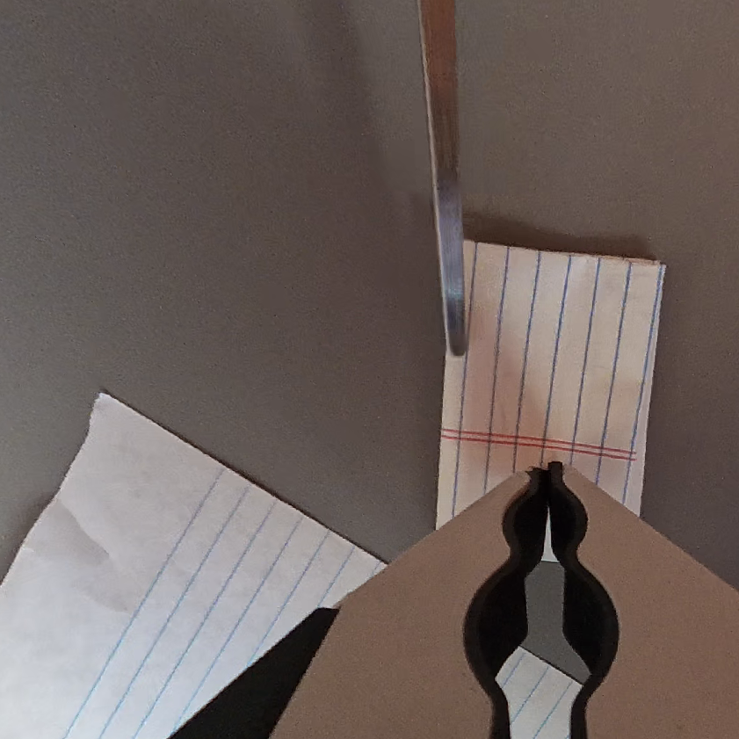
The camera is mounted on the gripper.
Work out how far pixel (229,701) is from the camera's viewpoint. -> approximately 82 mm
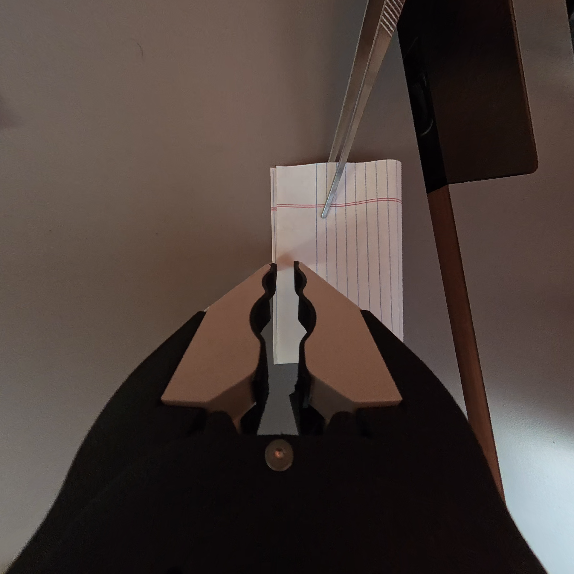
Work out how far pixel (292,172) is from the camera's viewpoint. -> approximately 160 mm
